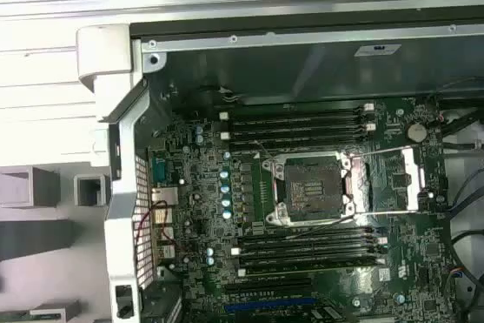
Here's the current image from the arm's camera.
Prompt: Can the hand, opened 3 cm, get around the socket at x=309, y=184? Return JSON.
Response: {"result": false}

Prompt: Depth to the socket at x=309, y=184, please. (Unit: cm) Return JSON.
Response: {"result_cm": 35.8}

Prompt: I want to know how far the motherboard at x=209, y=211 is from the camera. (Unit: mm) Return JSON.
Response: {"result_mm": 357}

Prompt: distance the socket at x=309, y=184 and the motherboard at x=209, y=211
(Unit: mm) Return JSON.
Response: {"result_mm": 107}

